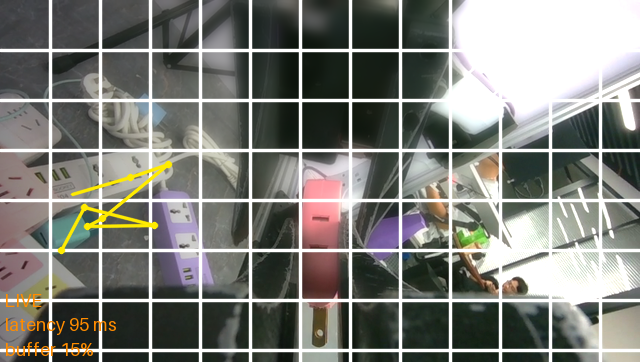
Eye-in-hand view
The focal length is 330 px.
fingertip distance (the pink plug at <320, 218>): 0.027 m
